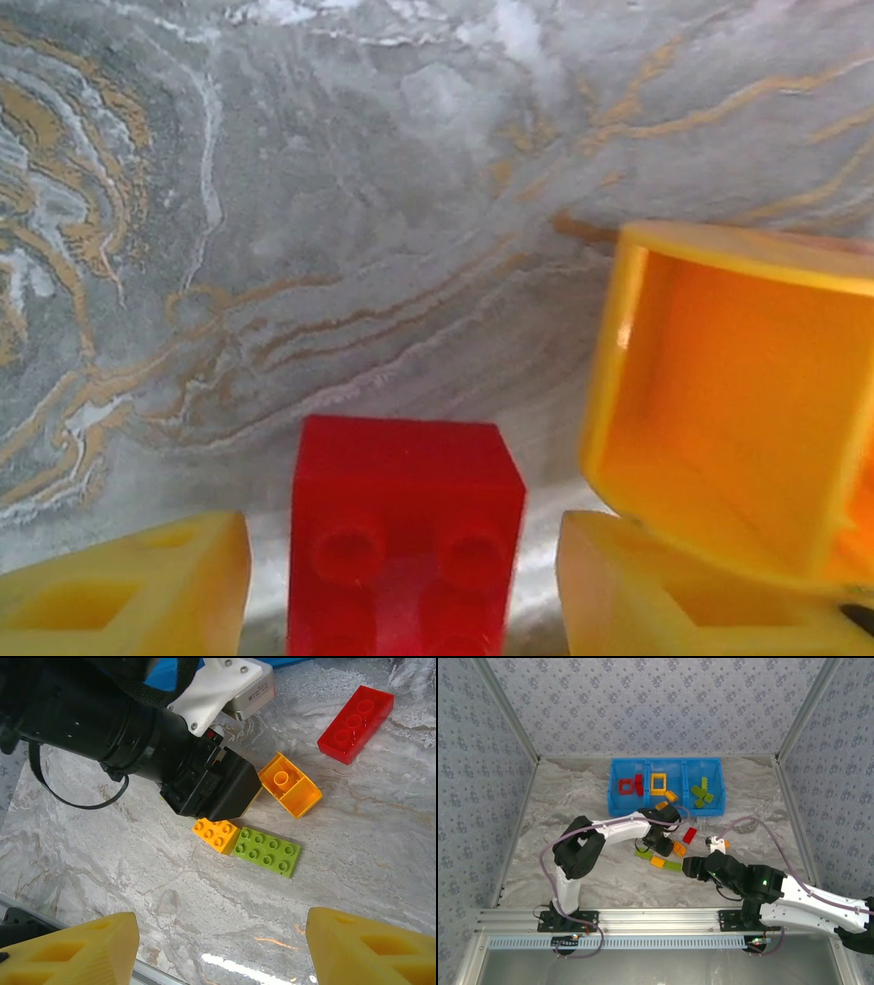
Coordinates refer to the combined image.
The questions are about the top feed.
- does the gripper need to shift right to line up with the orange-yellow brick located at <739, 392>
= yep
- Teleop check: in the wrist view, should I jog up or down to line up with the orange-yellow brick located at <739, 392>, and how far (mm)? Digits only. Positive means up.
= 37
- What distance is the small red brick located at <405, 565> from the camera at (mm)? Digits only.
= 84
